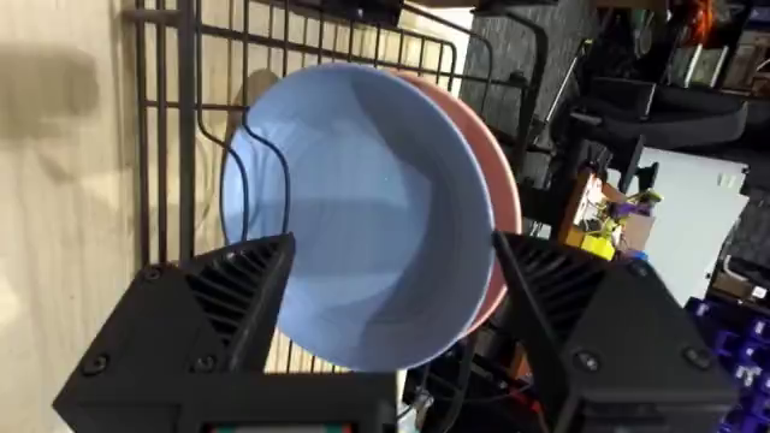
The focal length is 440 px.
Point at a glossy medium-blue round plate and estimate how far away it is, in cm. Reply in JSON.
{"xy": [380, 264], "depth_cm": 26.7}
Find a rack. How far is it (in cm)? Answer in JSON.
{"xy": [207, 41], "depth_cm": 24.8}
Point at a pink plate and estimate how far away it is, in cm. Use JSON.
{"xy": [498, 176], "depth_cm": 23.5}
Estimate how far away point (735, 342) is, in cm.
376.6
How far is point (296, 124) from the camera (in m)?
0.252
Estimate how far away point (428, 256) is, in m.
0.250
